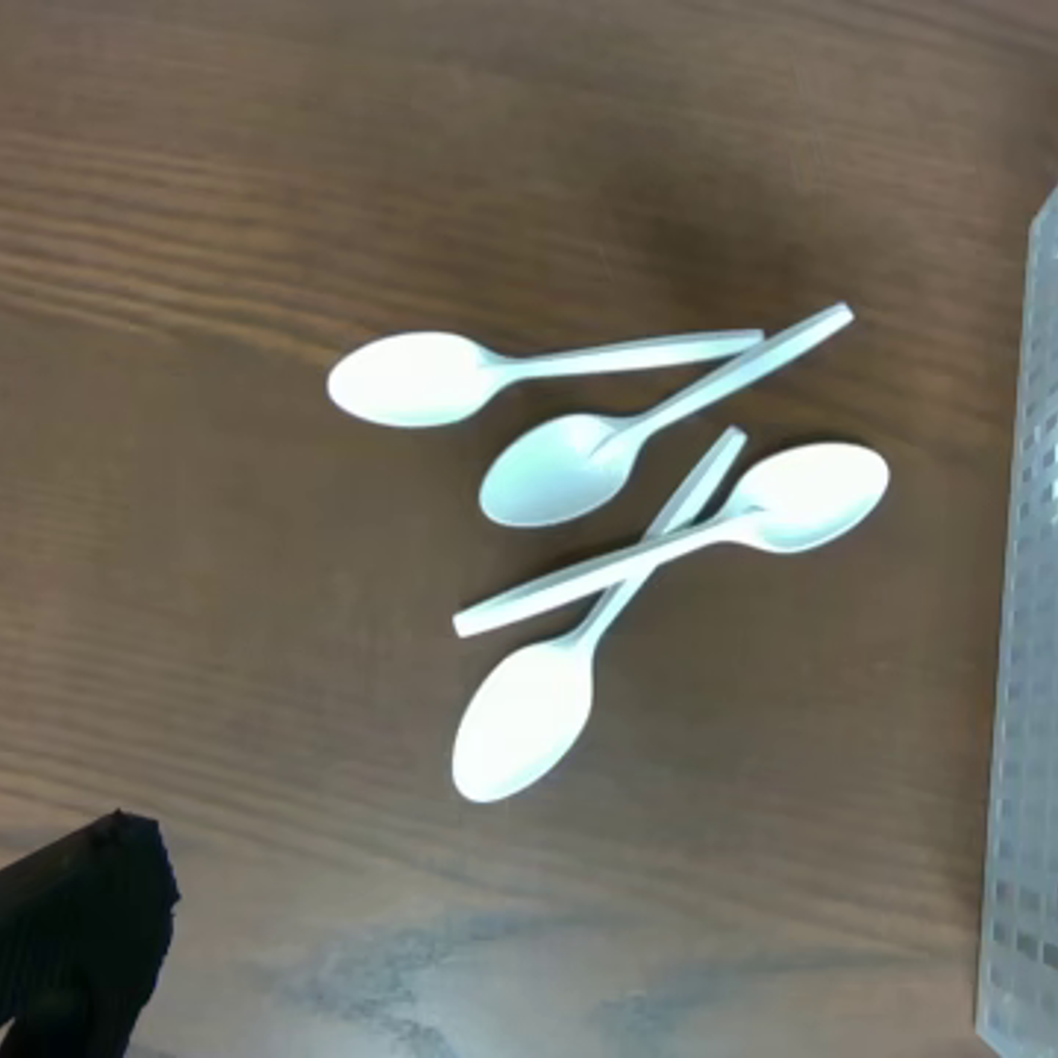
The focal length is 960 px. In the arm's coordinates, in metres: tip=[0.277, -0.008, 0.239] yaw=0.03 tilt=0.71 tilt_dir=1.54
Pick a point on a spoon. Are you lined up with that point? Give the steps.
Spoon: at (562, 468)
Going straight down, the gripper lands at: (556, 803)
Error right in the picture ≈ 0.000 m
Error up in the picture ≈ 0.120 m
Picture right, in the arm's axes = (cos(yaw), sin(yaw)) = (cos(0.03), sin(0.03)) = (1.000, 0.030)
Picture up, in the arm's axes = (-sin(yaw), cos(yaw)) = (-0.030, 1.000)
Move = error right × picture right + error up × picture up = 0.000 × (1.000, 0.030) + 0.120 × (-0.030, 1.000) = (-0.004, 0.120) m
Target = tip + move = (0.277, -0.008) + (-0.004, 0.120) = (0.273, 0.112) m
Length of the move = √((-0.004)² + 0.120²) = 0.120 m
Lined up (within 0.02 m)? 0.120 ≥ 0.02, so no
